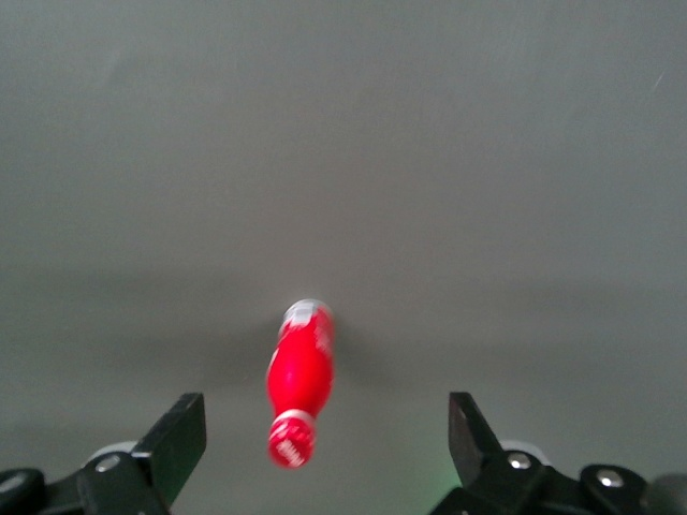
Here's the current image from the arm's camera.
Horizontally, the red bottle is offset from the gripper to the left.
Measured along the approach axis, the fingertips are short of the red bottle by 6.1 in.
